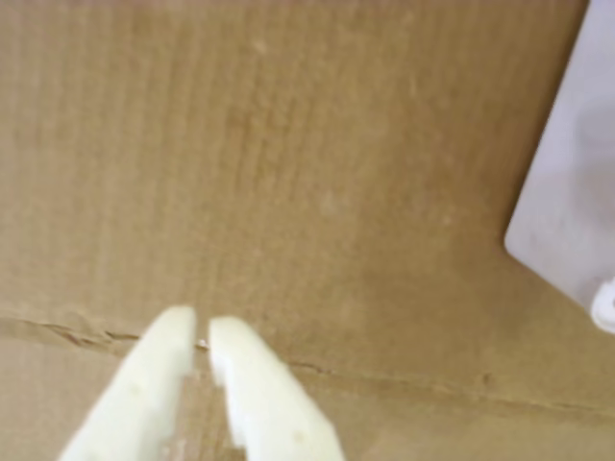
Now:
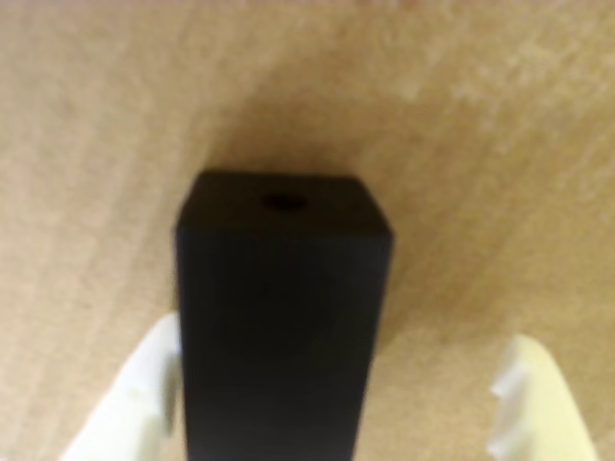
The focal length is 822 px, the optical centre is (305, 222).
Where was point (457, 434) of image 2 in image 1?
out of view
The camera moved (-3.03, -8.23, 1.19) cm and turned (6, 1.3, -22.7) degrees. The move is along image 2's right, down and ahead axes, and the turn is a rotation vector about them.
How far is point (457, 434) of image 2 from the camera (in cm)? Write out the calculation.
Match in image 1: out of view, so can't triangulate
Estimated depth ≈ 13.6 cm
